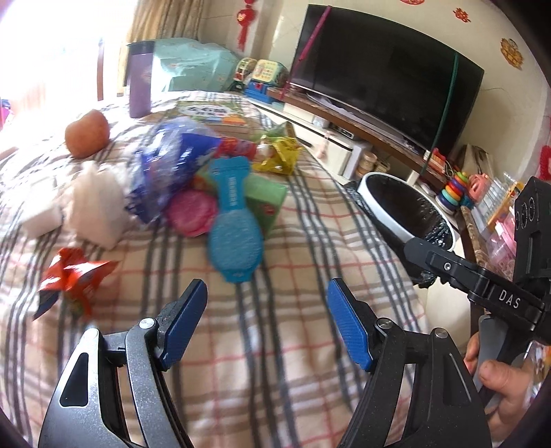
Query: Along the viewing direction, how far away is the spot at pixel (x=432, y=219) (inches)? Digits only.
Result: 12.8
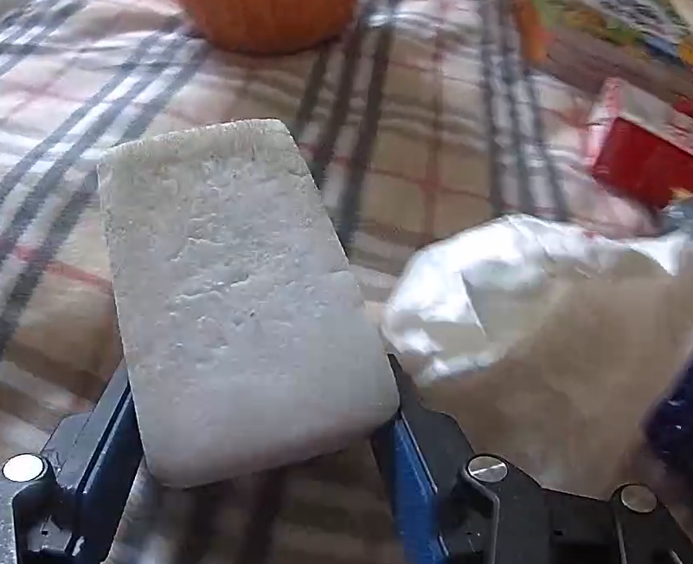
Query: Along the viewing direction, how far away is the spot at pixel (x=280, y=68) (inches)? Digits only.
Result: 8.3
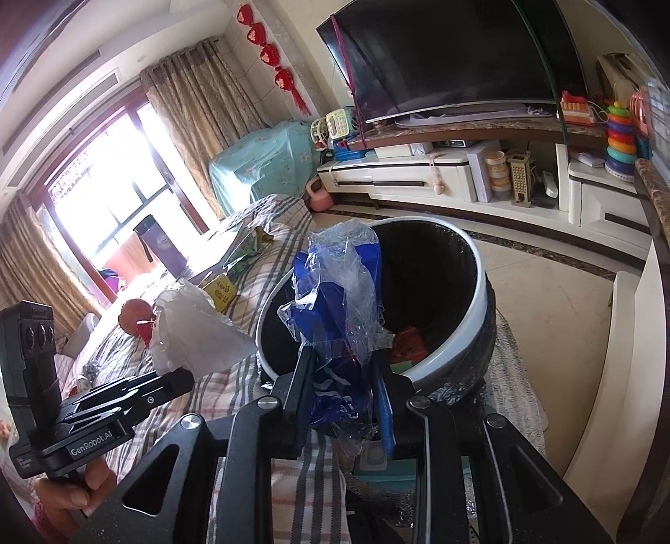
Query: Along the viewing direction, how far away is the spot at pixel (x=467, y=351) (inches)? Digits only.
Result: 5.3
